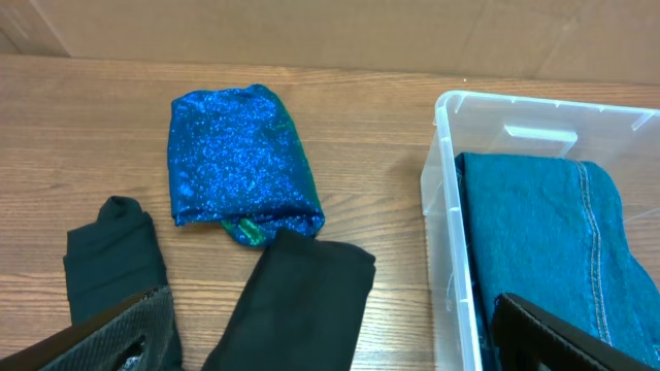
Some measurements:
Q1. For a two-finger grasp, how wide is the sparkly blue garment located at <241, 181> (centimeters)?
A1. ~16.6 centimetres

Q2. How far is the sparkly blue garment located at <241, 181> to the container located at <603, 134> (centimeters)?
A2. ~43.3 centimetres

